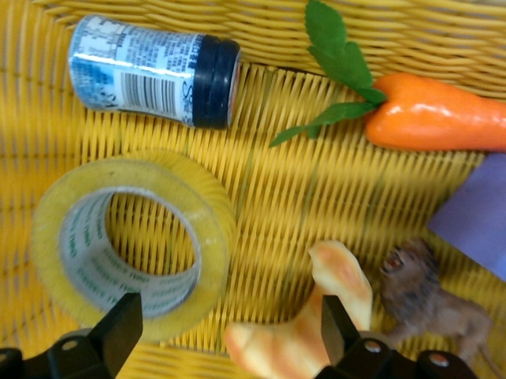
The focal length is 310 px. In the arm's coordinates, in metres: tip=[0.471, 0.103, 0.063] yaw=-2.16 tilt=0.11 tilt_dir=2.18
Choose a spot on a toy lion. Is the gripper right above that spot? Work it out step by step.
Toy lion: pixel (431, 295)
Spot straight below the gripper: (242, 254)
Gap right in the image ≈ 0.122 m
Gap up in the image ≈ -0.015 m
Image right, in the arm's axes = (cos(yaw), sin(yaw)) = (cos(-2.16), sin(-2.16)) = (-0.556, -0.831)
Image up, in the arm's axes = (-sin(yaw), cos(yaw)) = (0.831, -0.556)
Move = gap right * image right + gap up * image up = 0.122 * (-0.556, -0.831) + (-0.015) * (0.831, -0.556) = (-0.080, -0.093) m
New position = tip + move = (0.471, 0.103) + (-0.080, -0.093) = (0.391, 0.010) m
Length of the move = sqrt((-0.080)^2 + (-0.093)^2) = 0.123 m
Lined up (within 0.02 m)? 0.123 >= 0.02, so no
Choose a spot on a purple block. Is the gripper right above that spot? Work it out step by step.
Purple block: pixel (477, 217)
Spot straight below the gripper: (242, 254)
Gap right in the image ≈ 0.138 m
Gap up in the image ≈ 0.039 m
Image right, in the arm's axes = (cos(yaw), sin(yaw)) = (cos(-2.16), sin(-2.16)) = (-0.556, -0.831)
Image up, in the arm's axes = (-sin(yaw), cos(yaw)) = (0.831, -0.556)
Move = gap right * image right + gap up * image up = 0.138 * (-0.556, -0.831) + 0.039 * (0.831, -0.556) = (-0.044, -0.136) m
New position = tip + move = (0.471, 0.103) + (-0.044, -0.136) = (0.427, -0.033) m
Length of the move = sqrt((-0.044)^2 + (-0.136)^2) = 0.143 m
Lined up (within 0.02 m)? 0.143 >= 0.02, so no
